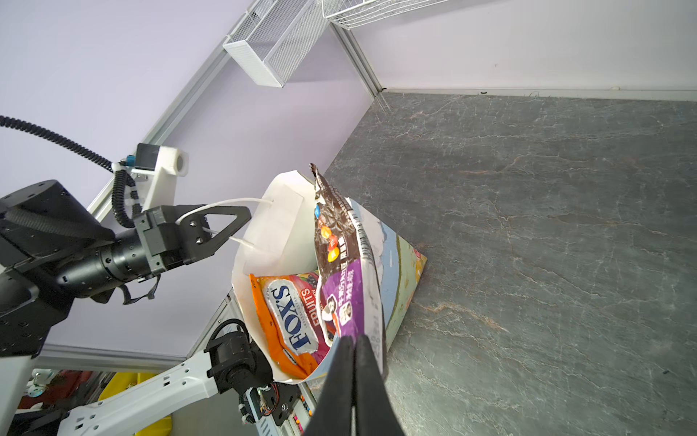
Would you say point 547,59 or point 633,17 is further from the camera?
point 547,59

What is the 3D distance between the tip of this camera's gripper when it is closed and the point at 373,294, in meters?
0.023

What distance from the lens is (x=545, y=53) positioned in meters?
0.435

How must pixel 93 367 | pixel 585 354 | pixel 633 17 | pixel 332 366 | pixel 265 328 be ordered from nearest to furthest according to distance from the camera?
1. pixel 332 366
2. pixel 265 328
3. pixel 585 354
4. pixel 633 17
5. pixel 93 367

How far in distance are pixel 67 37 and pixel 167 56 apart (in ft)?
0.462

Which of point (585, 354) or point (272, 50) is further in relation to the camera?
point (272, 50)

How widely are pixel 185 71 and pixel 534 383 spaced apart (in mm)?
798

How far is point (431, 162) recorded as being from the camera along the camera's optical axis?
0.558m

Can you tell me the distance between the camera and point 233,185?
2.198ft

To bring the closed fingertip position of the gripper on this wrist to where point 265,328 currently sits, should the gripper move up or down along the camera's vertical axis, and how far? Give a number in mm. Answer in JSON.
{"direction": "down", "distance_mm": 71}

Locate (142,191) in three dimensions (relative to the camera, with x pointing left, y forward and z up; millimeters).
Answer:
(251, 294, 23)

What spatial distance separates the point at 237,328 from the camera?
0.582 meters

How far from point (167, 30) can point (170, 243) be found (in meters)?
0.472

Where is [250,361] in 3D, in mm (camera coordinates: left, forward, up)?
(186, 452, -258)

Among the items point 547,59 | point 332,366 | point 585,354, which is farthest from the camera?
point 547,59

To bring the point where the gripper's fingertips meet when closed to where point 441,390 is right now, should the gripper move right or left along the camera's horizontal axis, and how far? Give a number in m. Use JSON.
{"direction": "right", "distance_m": 0.134}

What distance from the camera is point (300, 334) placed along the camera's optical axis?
0.913 ft

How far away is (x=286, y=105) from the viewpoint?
0.685 metres

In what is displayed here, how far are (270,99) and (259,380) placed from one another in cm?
61.6

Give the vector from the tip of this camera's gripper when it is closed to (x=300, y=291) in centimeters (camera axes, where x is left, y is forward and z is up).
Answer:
(6.4, 21.8, -4.4)

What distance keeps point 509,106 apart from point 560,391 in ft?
1.543

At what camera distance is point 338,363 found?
0.077m

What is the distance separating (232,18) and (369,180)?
466mm

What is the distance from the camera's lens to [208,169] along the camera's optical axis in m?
0.621

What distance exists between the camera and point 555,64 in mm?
436

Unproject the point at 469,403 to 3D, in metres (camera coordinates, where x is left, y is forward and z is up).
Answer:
(-0.165, 0.337, -0.246)
